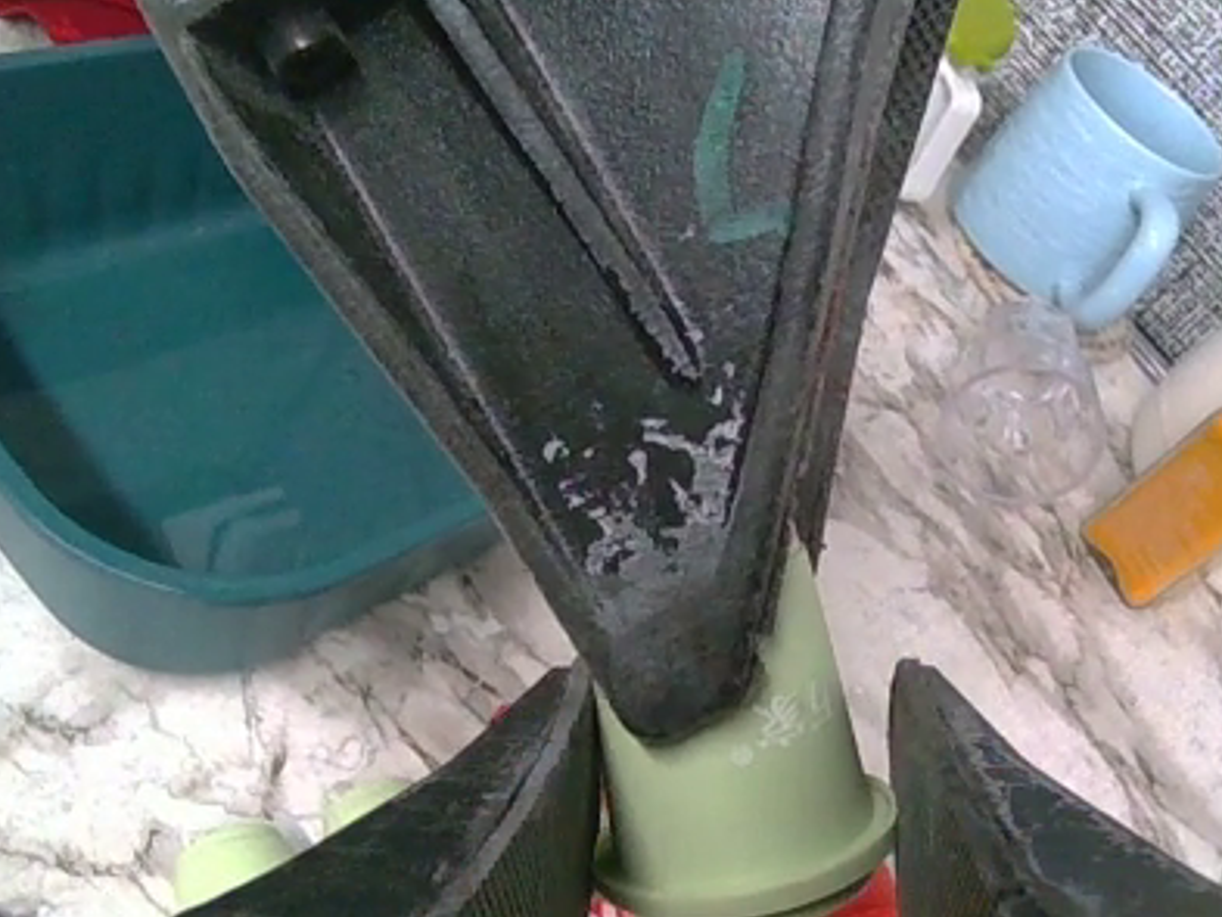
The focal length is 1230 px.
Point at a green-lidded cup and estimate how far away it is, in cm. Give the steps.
Location: (747, 828)
Edges: (606, 800), (847, 716)
Apparent size = √((847 - 606)² + (800 - 716)²) = 255 px
Real size ≈ 2.8 cm
Depth = focal length × real size / apparent size = 1230 × 2.8 / 255 = 13.5 cm
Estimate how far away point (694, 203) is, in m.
0.113
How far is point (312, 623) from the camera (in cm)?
29.6
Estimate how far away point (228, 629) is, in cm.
27.0
